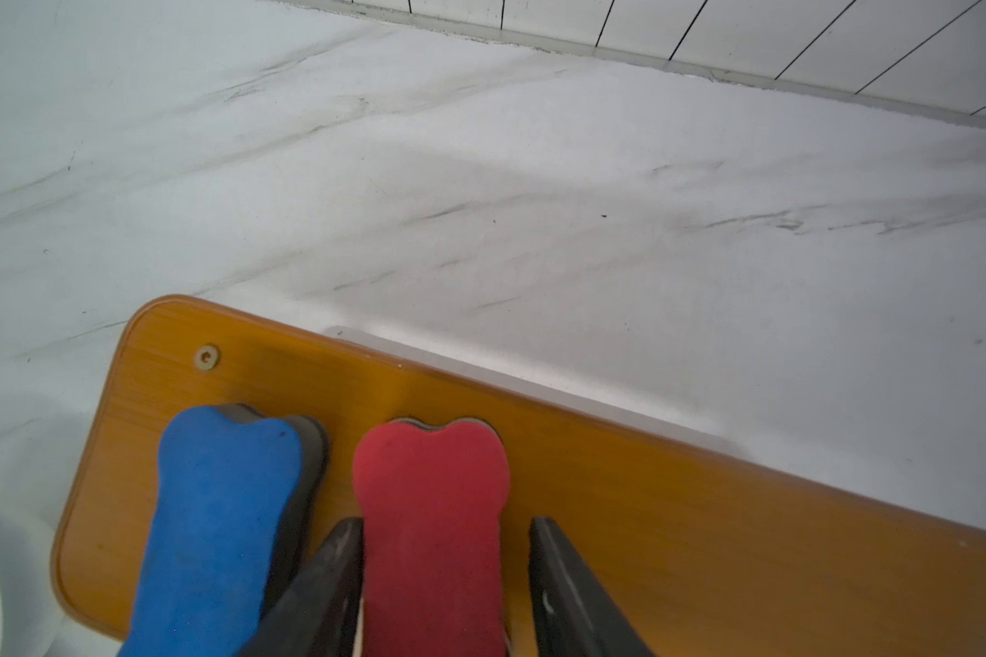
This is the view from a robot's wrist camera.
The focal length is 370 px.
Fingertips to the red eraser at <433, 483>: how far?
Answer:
About 2.3 cm.
